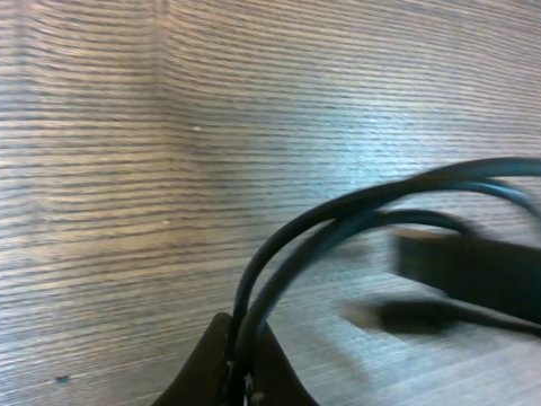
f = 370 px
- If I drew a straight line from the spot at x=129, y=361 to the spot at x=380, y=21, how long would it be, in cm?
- 16 cm
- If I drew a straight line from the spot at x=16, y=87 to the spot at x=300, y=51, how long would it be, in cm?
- 9 cm
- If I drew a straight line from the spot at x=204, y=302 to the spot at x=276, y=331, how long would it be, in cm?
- 4 cm
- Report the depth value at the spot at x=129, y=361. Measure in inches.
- 5 in
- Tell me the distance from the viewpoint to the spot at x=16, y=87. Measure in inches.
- 4 in
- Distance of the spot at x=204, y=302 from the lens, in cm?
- 13 cm
